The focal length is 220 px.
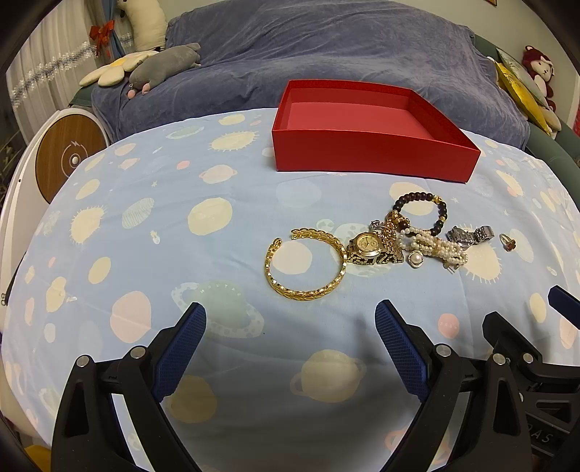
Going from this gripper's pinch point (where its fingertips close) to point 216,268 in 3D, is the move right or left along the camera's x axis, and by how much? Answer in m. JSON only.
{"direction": "left", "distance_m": 0.056}

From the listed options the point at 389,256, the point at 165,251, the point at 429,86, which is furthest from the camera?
the point at 429,86

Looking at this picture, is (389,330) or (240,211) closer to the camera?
(389,330)

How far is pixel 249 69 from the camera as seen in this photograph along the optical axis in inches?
27.59

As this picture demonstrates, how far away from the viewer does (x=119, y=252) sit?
0.180m

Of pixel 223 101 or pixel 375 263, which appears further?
pixel 223 101

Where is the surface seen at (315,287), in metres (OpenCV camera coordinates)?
(0.016, 0.029, 0.151)

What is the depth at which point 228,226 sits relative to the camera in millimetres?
188

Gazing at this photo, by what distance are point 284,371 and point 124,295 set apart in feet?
0.481

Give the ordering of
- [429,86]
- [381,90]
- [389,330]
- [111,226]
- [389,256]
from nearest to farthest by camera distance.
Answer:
[389,330], [389,256], [111,226], [381,90], [429,86]

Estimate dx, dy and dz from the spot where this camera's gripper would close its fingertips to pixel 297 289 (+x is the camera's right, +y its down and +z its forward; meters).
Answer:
(0.004, -0.004, 0.021)

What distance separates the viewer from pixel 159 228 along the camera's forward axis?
194 mm

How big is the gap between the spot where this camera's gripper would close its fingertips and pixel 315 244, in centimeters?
5.8

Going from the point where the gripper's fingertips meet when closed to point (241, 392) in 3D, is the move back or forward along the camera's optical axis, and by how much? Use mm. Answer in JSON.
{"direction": "back", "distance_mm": 20}

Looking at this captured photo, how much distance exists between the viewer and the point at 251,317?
0.140 metres

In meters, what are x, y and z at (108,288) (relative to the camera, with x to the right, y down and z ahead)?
(-0.170, 0.041, 0.155)

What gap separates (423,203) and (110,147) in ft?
1.926

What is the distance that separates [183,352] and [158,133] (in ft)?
1.428

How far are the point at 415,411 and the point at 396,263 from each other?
0.110m

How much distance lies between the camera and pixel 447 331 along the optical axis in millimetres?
121

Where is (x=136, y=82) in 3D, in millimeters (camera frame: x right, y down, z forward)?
(-756, -787, 684)

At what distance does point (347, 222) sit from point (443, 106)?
2.898 feet

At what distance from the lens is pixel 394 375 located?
11.0cm

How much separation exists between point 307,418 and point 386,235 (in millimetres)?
142

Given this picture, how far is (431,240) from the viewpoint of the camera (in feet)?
0.497

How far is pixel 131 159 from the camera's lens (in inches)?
11.58

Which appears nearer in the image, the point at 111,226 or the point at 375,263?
the point at 375,263
